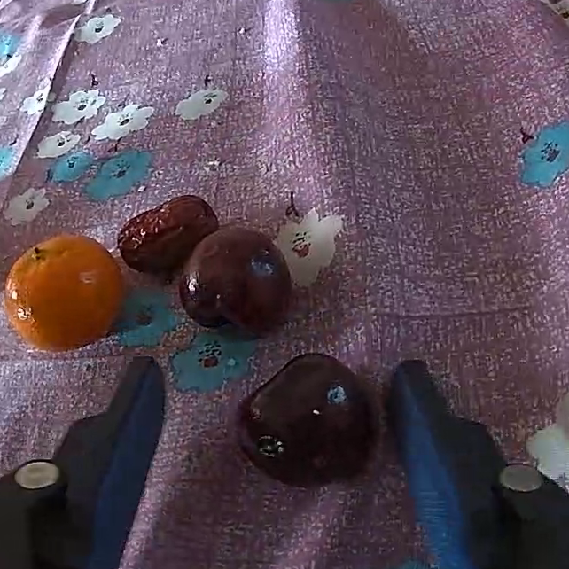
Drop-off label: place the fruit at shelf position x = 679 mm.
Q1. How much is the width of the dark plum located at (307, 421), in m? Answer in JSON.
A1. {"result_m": 0.029}

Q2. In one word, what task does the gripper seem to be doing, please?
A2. Grasping

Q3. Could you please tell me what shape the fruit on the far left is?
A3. It is round, like a slightly flattened ball.

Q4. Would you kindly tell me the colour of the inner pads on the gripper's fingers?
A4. The inner pads of the gripper's fingers are blue.

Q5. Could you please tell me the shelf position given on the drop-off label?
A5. The shelf position given is x = 679 mm.

